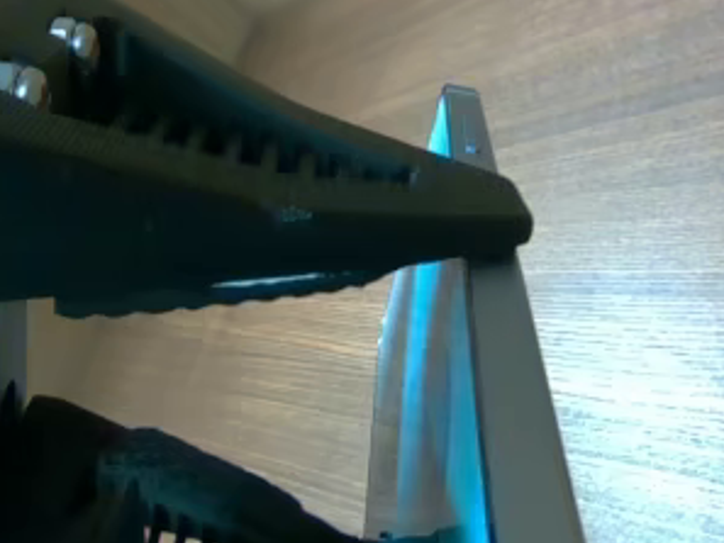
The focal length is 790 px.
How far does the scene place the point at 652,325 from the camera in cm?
31.3

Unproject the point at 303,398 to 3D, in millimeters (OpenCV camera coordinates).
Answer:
(-34, 73, 457)

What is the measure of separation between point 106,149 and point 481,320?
4.5 cm

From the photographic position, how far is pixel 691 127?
34.6 cm

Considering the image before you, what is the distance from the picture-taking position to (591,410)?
0.31 metres

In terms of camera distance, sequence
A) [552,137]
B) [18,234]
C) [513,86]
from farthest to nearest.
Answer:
[513,86] → [552,137] → [18,234]

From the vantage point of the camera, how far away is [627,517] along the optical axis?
28.2cm

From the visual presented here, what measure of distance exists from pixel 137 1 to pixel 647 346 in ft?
2.21

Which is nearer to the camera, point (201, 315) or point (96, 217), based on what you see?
point (96, 217)

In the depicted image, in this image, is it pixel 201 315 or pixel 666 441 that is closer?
pixel 666 441

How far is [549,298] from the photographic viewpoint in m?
0.36

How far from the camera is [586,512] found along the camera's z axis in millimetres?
294

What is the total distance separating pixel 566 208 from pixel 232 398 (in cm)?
25.4

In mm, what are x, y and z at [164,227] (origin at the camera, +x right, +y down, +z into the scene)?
(-20, -5, 80)

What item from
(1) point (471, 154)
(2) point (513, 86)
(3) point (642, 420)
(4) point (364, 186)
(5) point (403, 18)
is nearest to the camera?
(4) point (364, 186)

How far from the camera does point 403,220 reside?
9.3 centimetres

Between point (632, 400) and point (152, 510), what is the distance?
0.21 metres

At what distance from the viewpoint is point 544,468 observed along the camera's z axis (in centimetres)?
7.3

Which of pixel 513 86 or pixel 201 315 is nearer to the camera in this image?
pixel 513 86

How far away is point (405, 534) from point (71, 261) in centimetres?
6.0

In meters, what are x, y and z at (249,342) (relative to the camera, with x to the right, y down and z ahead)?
(-0.076, 0.048, 0.535)

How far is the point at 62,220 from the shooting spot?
0.08 m

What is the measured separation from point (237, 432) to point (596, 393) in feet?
0.82
